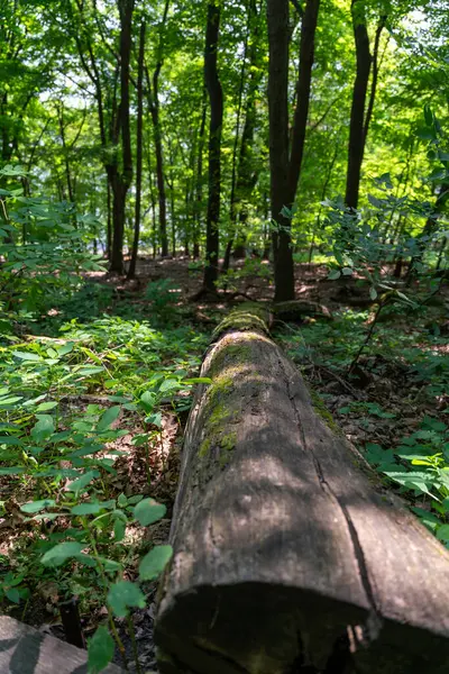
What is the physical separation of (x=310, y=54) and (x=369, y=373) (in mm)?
5996

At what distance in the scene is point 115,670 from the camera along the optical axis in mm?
1319

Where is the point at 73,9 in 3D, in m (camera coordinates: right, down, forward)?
(-4.39, -9.51, 12.13)

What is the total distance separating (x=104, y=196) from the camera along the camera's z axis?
2650cm

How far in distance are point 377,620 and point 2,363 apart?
271 cm

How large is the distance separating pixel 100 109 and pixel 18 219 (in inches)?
537

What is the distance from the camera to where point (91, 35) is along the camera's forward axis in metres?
13.5

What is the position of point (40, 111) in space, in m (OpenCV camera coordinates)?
(-7.58, -9.30, 17.25)

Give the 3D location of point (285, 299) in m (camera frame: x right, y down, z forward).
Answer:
(1.27, -0.78, 8.63)

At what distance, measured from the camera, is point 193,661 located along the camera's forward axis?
1158 millimetres

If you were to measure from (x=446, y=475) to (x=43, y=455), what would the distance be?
89.1 inches

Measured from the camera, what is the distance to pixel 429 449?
272 centimetres

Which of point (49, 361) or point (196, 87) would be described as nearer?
point (49, 361)

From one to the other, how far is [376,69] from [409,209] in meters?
9.37

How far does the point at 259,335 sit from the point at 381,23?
8035mm

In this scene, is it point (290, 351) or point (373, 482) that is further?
point (290, 351)

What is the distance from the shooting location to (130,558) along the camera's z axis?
227 cm

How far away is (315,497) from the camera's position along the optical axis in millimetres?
1393

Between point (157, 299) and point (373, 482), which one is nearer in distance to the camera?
point (373, 482)

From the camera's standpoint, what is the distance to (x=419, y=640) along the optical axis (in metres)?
1.06

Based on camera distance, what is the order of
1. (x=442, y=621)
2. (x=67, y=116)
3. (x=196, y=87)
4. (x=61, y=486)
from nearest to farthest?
(x=442, y=621) < (x=61, y=486) < (x=196, y=87) < (x=67, y=116)

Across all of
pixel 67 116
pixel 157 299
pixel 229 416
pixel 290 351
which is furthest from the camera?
pixel 67 116

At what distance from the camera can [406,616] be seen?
3.45 ft
